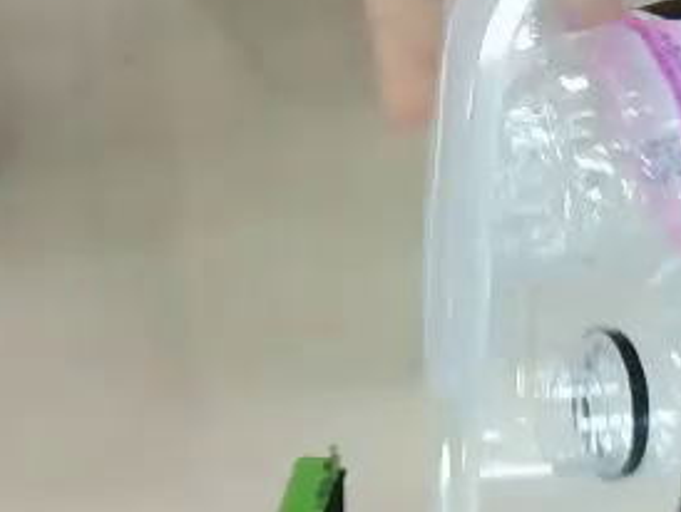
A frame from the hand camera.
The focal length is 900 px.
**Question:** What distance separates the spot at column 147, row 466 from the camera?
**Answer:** 40.6 centimetres

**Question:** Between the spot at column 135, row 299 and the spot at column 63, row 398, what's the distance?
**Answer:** 6.0 centimetres

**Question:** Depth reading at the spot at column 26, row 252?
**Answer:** 35.8 centimetres

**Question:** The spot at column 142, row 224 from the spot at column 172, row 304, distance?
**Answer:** 3.7 centimetres

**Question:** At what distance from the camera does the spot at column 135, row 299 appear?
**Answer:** 37.3 centimetres

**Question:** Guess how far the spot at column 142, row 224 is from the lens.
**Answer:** 36.1 centimetres

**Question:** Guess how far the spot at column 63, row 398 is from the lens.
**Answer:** 38.6 centimetres

